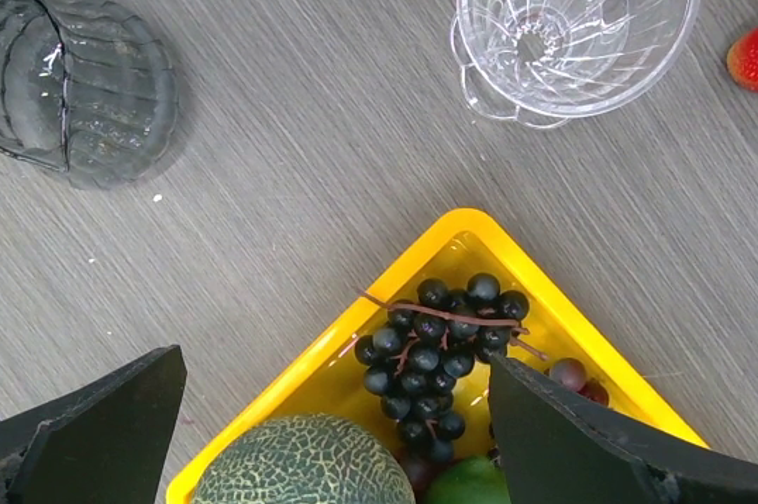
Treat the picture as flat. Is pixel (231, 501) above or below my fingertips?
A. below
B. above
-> A
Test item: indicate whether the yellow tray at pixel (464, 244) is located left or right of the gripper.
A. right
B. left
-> A
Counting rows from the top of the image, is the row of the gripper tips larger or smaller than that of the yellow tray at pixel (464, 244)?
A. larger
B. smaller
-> A
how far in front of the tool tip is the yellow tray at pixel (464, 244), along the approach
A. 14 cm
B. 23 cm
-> A
